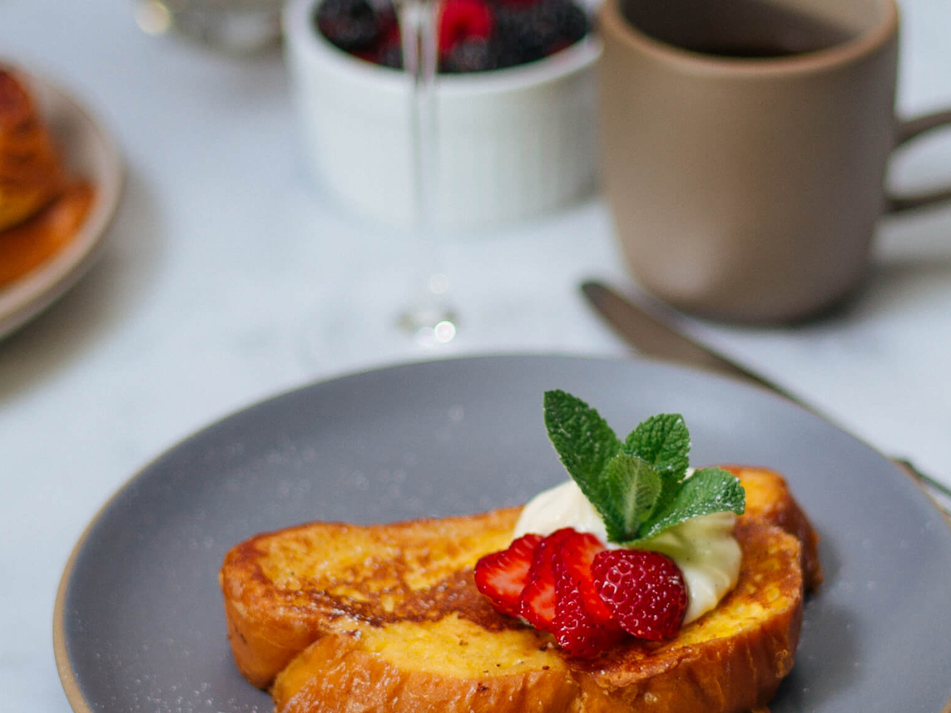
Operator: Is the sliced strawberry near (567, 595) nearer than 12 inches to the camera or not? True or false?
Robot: False.
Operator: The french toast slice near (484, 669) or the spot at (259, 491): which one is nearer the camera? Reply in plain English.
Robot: Comparing the french toast slice near (484, 669) and the spot at (259, 491), the smaller distance from the camera belongs to the french toast slice near (484, 669).
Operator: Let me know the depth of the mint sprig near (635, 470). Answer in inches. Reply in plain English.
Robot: The camera is separated from the mint sprig near (635, 470) by 18.1 inches.
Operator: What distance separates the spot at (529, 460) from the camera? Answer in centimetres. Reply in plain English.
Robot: From the viewpoint of this photo, the spot at (529, 460) is 55.6 centimetres away.
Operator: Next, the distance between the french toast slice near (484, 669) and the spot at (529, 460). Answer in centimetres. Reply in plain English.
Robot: As the crow flies, the french toast slice near (484, 669) to the spot at (529, 460) is 11.4 centimetres.
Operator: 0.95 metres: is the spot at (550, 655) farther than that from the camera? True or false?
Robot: False.
